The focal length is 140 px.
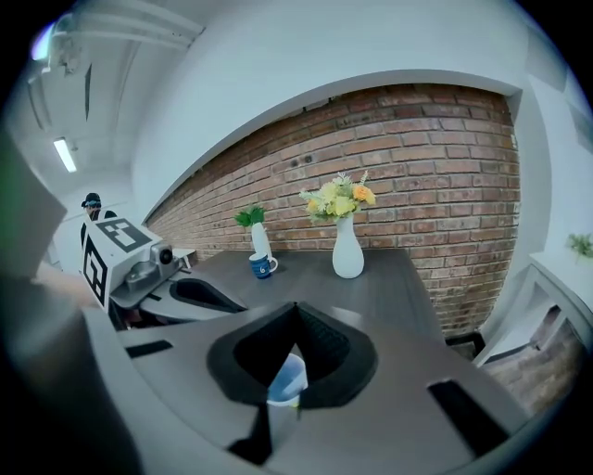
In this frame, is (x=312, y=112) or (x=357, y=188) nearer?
(x=357, y=188)

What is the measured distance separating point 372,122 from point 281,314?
0.684 meters

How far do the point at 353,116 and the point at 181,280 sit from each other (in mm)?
729

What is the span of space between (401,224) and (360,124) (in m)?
0.444

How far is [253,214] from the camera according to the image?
0.628m

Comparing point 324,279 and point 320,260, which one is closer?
point 324,279

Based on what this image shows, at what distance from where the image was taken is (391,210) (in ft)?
1.683

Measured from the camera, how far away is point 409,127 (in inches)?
14.80

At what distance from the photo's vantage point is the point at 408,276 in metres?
0.359

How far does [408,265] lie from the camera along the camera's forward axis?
0.408 meters

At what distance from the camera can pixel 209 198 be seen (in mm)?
984

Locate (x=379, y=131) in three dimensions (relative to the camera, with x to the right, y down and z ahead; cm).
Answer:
(32.9, -41.0, 43.3)

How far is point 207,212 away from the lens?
1.055 meters

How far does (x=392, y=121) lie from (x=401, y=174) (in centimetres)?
22.2

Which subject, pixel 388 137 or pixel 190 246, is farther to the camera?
pixel 190 246

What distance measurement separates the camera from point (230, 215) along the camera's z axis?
933 mm

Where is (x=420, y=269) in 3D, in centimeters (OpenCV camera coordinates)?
(57.5, 16.3, 51.7)

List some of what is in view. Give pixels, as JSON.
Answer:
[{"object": "cup", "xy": [287, 376]}]
